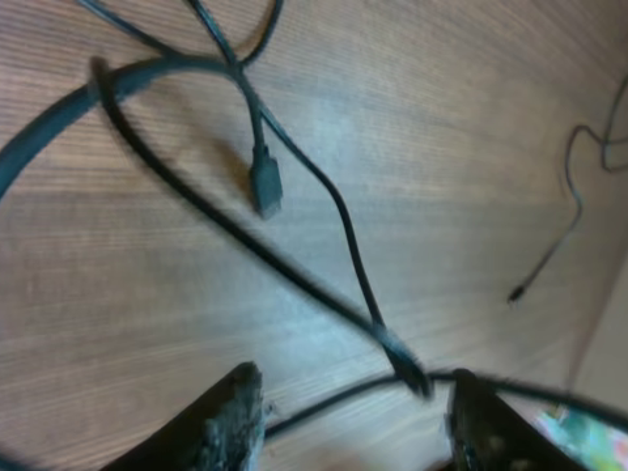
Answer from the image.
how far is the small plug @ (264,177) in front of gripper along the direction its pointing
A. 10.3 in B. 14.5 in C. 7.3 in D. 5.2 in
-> D. 5.2 in
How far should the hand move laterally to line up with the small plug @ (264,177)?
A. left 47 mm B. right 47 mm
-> A. left 47 mm
